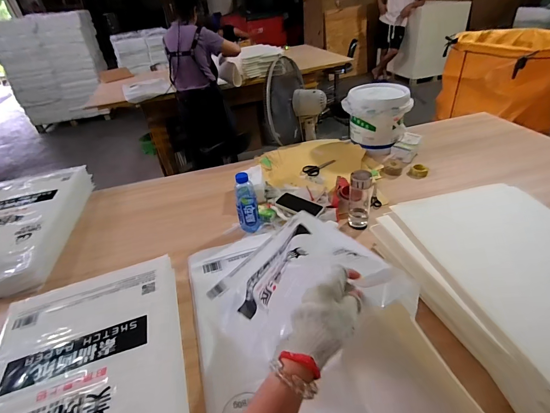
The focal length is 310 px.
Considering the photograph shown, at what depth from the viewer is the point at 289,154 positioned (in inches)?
52.74

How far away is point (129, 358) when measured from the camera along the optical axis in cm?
61.8

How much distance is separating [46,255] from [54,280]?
8.2 centimetres

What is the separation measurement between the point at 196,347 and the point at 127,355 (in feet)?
0.499

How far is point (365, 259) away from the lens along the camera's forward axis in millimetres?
579

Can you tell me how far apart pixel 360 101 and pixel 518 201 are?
2.072 feet

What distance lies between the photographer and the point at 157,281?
0.779 meters

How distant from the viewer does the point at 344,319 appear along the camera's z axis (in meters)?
0.373

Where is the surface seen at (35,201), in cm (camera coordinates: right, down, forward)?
(-87.2, -1.9, 110.6)

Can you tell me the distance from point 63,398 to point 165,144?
2189 millimetres

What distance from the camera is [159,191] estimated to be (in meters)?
1.216

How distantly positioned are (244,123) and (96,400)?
7.512 feet

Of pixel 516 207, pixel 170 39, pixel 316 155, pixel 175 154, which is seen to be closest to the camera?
pixel 516 207

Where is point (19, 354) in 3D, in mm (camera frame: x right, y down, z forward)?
(-535, 307, 653)

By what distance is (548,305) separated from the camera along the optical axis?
78.7 cm

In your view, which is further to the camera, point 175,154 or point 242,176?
point 175,154

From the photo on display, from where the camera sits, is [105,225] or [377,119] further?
[377,119]

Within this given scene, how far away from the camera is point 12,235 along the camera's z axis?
3.094ft

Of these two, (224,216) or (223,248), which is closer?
(223,248)

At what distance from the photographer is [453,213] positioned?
3.206 ft

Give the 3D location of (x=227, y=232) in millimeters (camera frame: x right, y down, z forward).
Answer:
(-158, 84, 1021)

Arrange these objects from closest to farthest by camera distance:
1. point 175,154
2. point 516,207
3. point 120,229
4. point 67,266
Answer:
point 516,207
point 67,266
point 120,229
point 175,154

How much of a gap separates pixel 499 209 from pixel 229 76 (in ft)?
6.441
